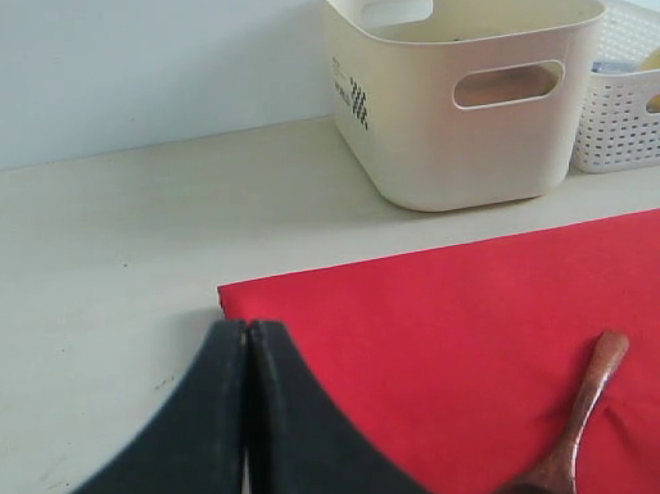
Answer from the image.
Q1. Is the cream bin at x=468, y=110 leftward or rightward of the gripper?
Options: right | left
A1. right

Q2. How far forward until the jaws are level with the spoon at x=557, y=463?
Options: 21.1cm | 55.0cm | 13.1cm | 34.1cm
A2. 13.1cm

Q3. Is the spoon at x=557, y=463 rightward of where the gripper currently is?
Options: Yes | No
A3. Yes

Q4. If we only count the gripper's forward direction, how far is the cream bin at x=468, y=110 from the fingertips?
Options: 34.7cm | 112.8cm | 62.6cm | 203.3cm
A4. 34.7cm

